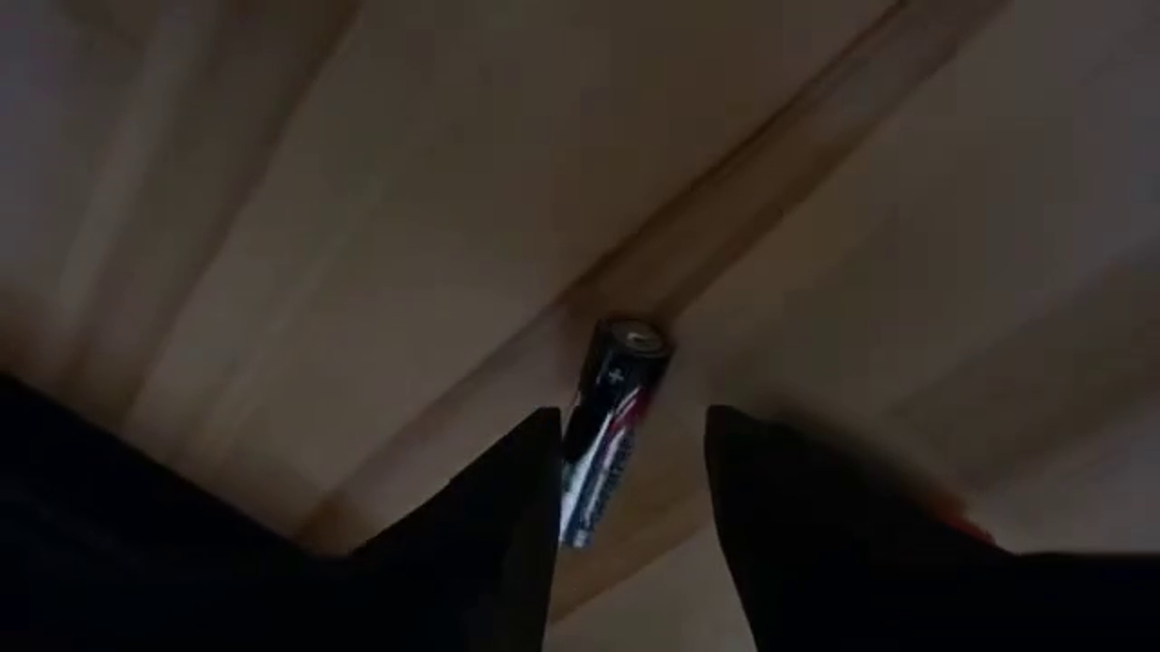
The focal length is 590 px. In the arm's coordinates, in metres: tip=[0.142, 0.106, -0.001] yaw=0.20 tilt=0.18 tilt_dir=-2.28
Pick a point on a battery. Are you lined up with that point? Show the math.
Battery: at (609, 426)
Spot straight below the gripper: (638, 434)
Error right in the image ~ -0.005 m
Error up in the image ~ 0.004 m
Image right, in the arm's axes = (cos(yaw), sin(yaw)) = (cos(0.20), sin(0.20)) = (0.980, 0.199)
Image up, in the arm's axes = (-sin(yaw), cos(yaw)) = (-0.199, 0.980)
Move = error right * image right + error up * image up = -0.005 * (0.980, 0.199) + 0.004 * (-0.199, 0.980) = (-0.006, 0.003) m
Target = tip + move = (0.142, 0.106) + (-0.006, 0.003) = (0.136, 0.109) m
Length of the move = sqrt((-0.006)**2 + 0.003**2) = 0.007 m
Lined up (within 0.02 m)? 0.007 < 0.02, so yes
